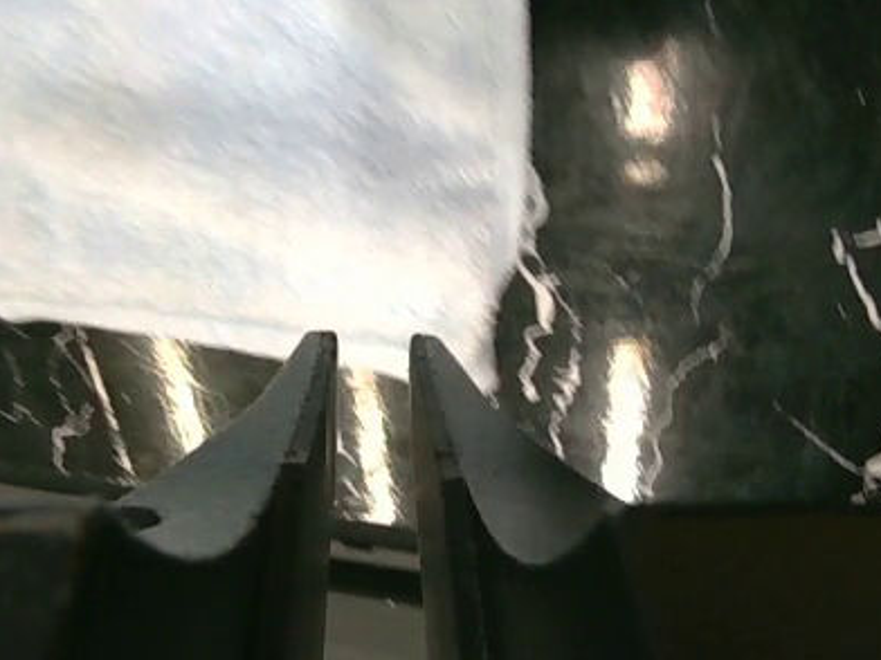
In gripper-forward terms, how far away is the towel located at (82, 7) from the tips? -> Around 9.4cm forward.
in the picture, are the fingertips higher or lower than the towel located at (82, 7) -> The fingertips are lower in the picture.
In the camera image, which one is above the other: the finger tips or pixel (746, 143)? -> In the camera image, pixel (746, 143) is above the finger tips.
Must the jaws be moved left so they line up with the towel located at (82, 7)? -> yes
